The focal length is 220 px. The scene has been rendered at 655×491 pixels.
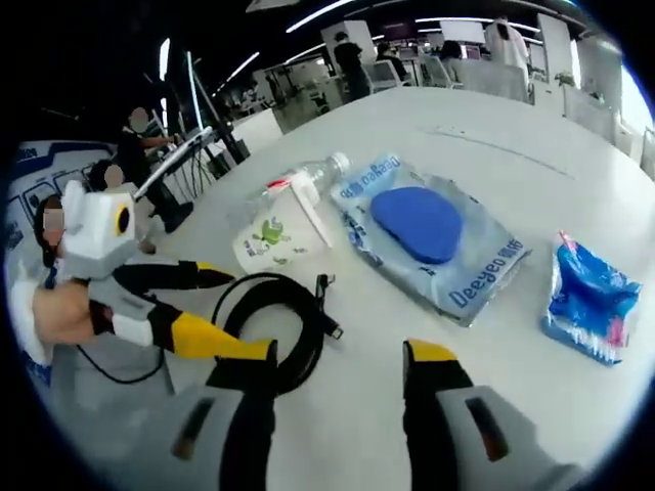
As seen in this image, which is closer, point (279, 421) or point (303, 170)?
point (279, 421)

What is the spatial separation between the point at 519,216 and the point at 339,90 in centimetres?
407.1

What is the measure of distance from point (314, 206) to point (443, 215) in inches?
6.07

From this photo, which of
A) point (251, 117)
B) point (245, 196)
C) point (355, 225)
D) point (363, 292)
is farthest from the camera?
point (251, 117)

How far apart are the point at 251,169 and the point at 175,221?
0.23 meters

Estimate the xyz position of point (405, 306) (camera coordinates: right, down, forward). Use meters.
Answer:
(0.053, 0.045, 0.156)

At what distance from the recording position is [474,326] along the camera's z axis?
0.13 meters

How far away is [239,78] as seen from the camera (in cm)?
347.0

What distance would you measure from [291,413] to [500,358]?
15.6 cm

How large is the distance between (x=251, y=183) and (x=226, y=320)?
31.1 cm

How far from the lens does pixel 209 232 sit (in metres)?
0.33

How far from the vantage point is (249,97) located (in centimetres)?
388.1

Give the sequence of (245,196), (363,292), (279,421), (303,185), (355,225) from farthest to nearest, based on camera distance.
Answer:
(245,196)
(303,185)
(355,225)
(363,292)
(279,421)

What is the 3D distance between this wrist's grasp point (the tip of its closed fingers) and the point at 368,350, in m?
0.03

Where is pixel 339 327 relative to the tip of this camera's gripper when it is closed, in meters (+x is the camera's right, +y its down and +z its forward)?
(-0.009, 0.000, 0.016)

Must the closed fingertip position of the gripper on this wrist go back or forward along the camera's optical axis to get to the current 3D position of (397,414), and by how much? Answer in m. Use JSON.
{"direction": "back", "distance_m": 0.023}

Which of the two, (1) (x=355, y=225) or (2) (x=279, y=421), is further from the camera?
(1) (x=355, y=225)

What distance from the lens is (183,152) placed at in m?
0.39

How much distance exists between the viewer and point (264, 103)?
412.9 centimetres

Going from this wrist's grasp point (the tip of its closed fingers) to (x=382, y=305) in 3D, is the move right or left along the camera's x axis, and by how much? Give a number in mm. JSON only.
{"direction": "right", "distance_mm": 25}

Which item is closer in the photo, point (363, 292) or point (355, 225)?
point (363, 292)

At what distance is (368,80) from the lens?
215.2 centimetres

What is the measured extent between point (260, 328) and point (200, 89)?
71.1 centimetres

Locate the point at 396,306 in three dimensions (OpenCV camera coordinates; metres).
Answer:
(0.047, 0.045, 0.158)

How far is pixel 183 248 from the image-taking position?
335 millimetres

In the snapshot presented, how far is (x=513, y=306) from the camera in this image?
12.2cm

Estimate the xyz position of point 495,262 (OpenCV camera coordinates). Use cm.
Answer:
(12.5, 1.1, 13.5)
